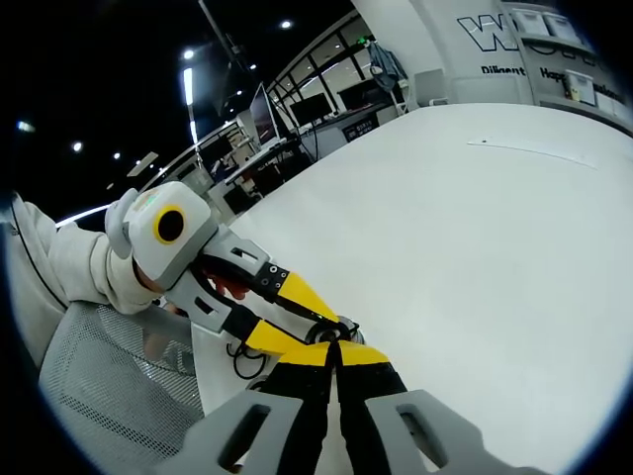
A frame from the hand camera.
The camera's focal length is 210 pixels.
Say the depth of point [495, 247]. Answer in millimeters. 139 millimeters or so.
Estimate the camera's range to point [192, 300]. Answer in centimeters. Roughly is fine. Roughly 14 centimeters.
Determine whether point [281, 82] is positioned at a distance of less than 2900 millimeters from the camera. no
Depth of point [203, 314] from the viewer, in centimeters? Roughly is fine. Depth: 13 centimeters.
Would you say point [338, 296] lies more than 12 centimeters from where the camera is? yes
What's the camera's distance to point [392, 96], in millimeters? Around 1922 millimeters.
